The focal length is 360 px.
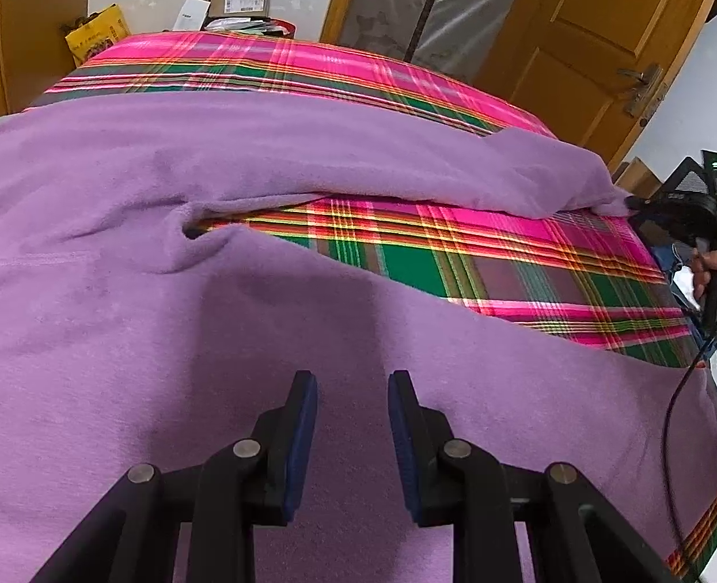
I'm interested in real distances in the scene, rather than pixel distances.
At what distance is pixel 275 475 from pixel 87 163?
228mm

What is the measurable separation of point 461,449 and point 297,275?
11.2 centimetres

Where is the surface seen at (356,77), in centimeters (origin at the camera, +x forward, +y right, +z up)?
(38.9, -0.1, 27.1)

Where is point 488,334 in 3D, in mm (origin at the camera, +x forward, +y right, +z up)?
(182, 71, -24)

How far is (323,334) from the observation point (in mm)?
154

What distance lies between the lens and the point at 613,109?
70.6 cm

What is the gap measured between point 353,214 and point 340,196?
0.71 inches

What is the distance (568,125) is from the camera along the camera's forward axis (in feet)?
2.97

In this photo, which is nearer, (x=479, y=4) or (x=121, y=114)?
(x=121, y=114)

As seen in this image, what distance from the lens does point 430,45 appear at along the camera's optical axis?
136.3 cm

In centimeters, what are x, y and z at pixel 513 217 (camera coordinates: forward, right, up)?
(27.9, 13.4, 6.3)

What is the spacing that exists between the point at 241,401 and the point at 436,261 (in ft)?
0.47

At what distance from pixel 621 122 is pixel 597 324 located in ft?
2.81

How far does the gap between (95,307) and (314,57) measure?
433 millimetres

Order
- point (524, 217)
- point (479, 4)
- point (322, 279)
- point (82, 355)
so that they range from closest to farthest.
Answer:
point (82, 355) < point (322, 279) < point (524, 217) < point (479, 4)

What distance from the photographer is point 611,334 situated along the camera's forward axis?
0.23 meters

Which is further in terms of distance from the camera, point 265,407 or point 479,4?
point 479,4

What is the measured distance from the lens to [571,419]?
16.3cm

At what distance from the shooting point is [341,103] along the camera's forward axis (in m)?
0.30

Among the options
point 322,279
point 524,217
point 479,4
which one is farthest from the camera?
point 479,4

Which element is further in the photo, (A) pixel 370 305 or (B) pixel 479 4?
(B) pixel 479 4

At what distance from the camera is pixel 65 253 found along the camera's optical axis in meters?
0.13

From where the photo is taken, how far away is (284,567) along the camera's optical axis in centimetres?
9.3
